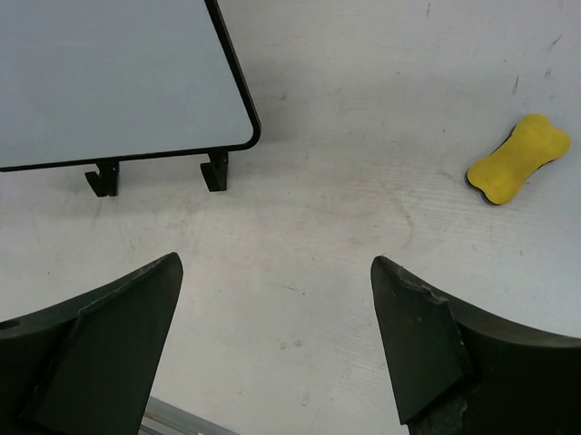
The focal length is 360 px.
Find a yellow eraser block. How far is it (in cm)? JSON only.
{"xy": [536, 144], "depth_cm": 27.1}
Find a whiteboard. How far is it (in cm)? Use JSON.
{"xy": [120, 79], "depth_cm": 25.4}
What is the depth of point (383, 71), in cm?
33.1
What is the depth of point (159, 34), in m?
0.22
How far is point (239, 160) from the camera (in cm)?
37.4
